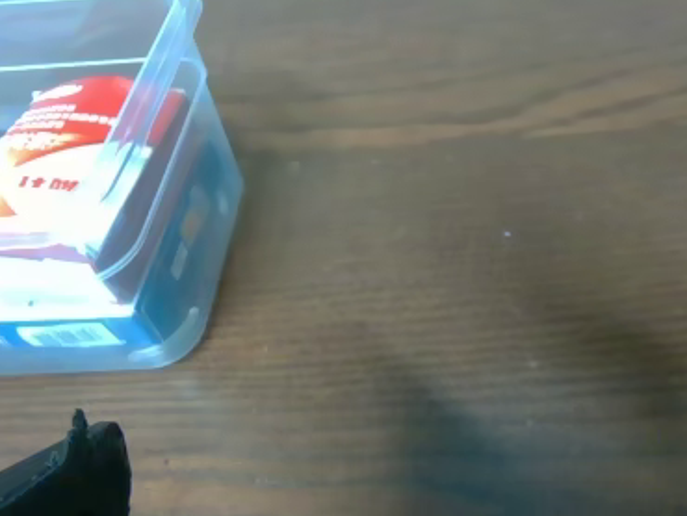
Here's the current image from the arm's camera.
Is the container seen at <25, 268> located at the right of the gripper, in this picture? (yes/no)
no

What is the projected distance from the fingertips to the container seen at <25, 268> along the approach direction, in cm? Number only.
11.2

